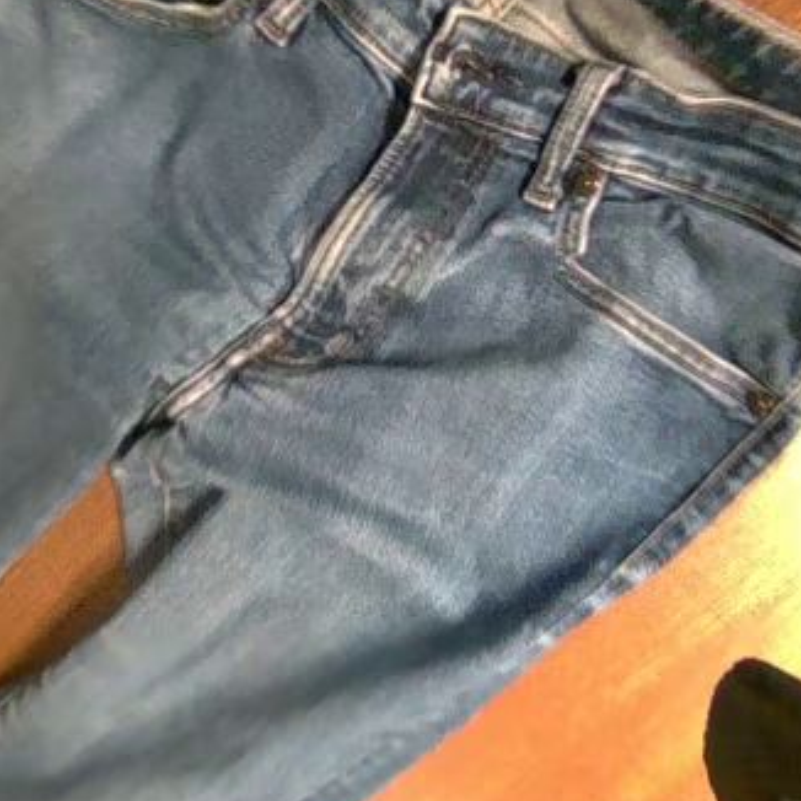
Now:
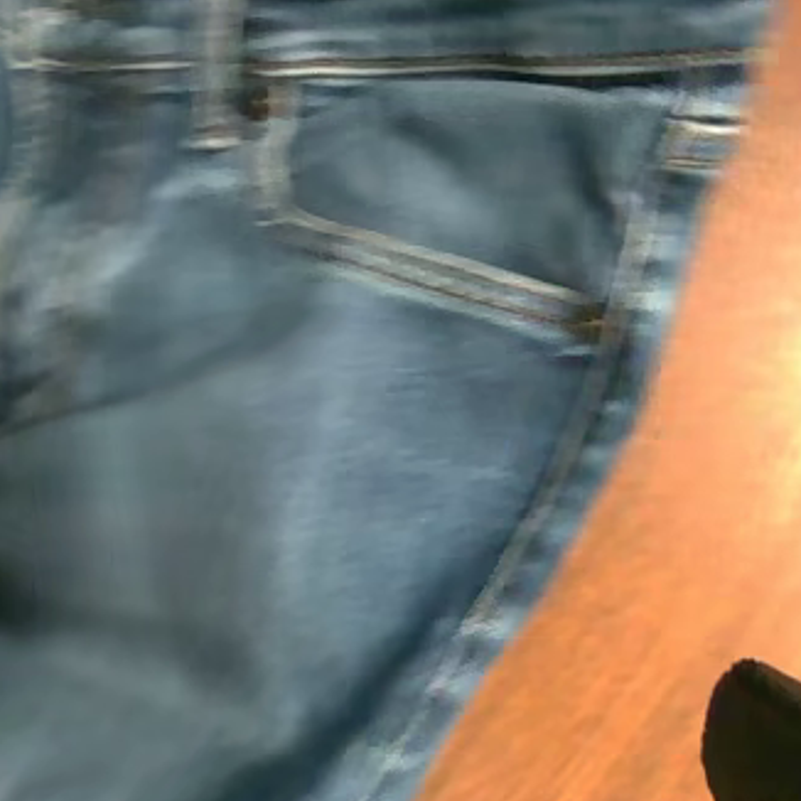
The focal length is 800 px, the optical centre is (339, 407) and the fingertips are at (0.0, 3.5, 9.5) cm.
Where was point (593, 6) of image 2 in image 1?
out of view
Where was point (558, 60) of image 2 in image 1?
out of view
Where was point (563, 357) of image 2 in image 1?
[737, 419]
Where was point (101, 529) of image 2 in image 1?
[376, 446]
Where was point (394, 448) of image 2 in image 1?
[601, 443]
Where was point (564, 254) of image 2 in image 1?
[761, 356]
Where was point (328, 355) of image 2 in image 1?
[580, 375]
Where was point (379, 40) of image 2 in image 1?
[689, 170]
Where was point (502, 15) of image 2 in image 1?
[785, 196]
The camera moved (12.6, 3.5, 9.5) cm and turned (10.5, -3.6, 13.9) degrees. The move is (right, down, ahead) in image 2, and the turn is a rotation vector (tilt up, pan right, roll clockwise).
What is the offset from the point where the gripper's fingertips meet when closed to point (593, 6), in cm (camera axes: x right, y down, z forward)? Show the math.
Match in image 1: out of view, so can't triangulate
Depth ≈ 18.8 cm
Right of the camera = (x - centre x) × depth / focal length = (593 - 339) × 18.8 / 800 = 6.0 cm
Down from the camera = (y - centre y) × depth / focal length = (6 - 407) × 18.8 / 800 = -9.4 cm
From the fingertips = (right, down, depth) - fingertips = (6.0, -9.4, 18.8) - (0.0, 3.5, 9.5) = (6.0, -12.9, 9.3) cm
Between the fingers? no
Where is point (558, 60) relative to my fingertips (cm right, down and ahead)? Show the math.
Match in image 1: out of view, so can't triangulate
Depth ≈ 19.6 cm
Right of the camera = (x - centre x) × depth / focal length = (558 - 339) × 19.6 / 800 = 5.4 cm
Down from the camera = (y - centre y) × depth / focal length = (60 - 407) × 19.6 / 800 = -8.5 cm
From the fingertips = (right, down, depth) - fingertips = (5.4, -8.5, 19.6) - (0.0, 3.5, 9.5) = (5.4, -12.0, 10.1) cm
Between the fingers? no
